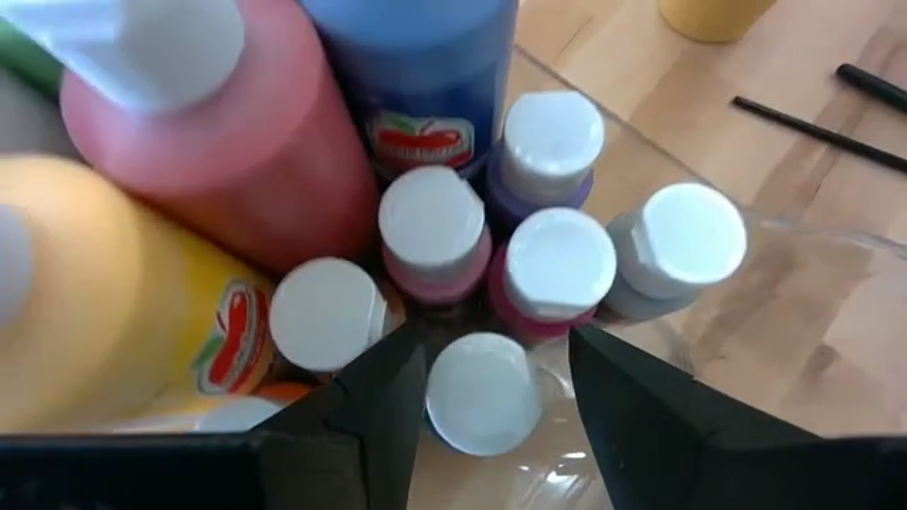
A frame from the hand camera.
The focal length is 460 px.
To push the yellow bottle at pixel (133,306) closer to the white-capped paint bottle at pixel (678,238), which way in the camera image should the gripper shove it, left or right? right
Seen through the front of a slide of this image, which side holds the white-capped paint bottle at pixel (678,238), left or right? right
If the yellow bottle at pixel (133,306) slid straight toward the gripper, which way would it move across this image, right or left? right
